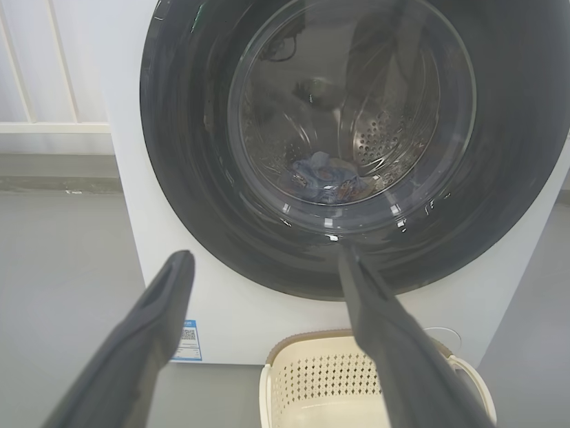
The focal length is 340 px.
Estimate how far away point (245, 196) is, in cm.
48.2
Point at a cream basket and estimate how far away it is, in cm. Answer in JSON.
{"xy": [320, 399], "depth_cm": 59.1}
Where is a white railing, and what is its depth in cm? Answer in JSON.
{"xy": [72, 123], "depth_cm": 122.1}
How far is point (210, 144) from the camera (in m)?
0.450
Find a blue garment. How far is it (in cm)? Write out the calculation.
Position in the image: (320, 182)
Endpoints: (291, 164), (355, 198)
Span in the image = √((355 − 291)² + (198 − 164)²) = 72 px
Actual span ≈ 10.8 cm
Depth = focal length × actual span / span in the image = 340 × 10.8 / 72 = 51.0 cm
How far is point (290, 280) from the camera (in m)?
0.504
